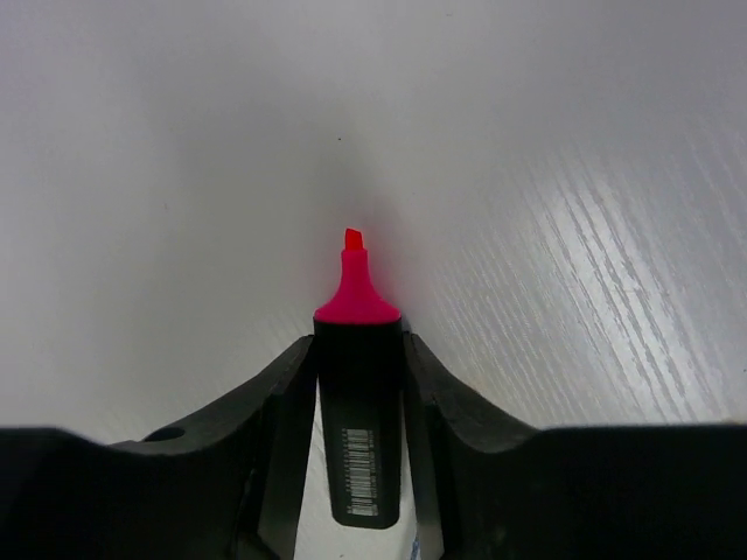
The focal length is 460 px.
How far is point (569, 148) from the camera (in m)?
0.133
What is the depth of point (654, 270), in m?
0.136
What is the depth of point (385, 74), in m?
0.136
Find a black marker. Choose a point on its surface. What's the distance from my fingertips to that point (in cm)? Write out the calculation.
Where the fingertips would meet: at (359, 343), depth ≈ 14.9 cm
Black marker: at (358, 352), depth ≈ 13.6 cm
Ahead = object depth − fingertip depth = 13.6 − 14.9 = -1.3 cm
Right of the fingertips ≈ 0.0 cm
Down from the fingertips ≈ 0.1 cm
Total distance = √(ahead² + right² + down²) = √((-1.3)² + 0.0² + 0.1²) = 1.3 cm
